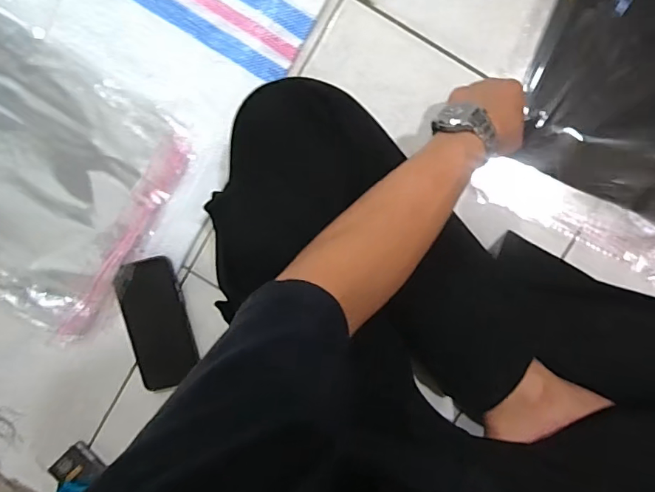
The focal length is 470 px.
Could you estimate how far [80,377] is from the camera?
0.659m

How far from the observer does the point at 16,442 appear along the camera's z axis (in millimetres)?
674

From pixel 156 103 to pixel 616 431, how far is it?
2.235ft

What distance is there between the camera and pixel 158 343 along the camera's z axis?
0.632 metres

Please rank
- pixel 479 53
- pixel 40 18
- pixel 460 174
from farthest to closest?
pixel 40 18 → pixel 479 53 → pixel 460 174

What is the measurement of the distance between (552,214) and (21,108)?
27.02 inches

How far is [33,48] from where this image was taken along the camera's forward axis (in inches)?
24.85

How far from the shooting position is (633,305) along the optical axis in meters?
0.530

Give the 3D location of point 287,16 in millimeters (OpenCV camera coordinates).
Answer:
(-46, -278, 574)

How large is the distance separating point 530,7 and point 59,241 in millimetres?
678

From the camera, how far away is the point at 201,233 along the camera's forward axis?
62.4 centimetres

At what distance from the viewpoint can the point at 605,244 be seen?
54.4 cm

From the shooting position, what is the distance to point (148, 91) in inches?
23.87

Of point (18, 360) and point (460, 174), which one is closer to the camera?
point (460, 174)

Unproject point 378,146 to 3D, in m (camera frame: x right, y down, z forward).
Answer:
(0.051, -0.097, 0.453)

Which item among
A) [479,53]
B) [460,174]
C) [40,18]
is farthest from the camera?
[40,18]

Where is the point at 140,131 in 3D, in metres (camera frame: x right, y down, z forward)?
(-0.231, -0.144, 0.610)

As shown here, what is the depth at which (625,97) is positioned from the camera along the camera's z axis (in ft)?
1.664

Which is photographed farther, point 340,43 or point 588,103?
point 340,43

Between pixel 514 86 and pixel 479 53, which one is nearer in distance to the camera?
pixel 514 86

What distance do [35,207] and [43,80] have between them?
0.535ft

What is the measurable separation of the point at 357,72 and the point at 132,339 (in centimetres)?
44.5

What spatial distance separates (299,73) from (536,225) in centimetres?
34.7
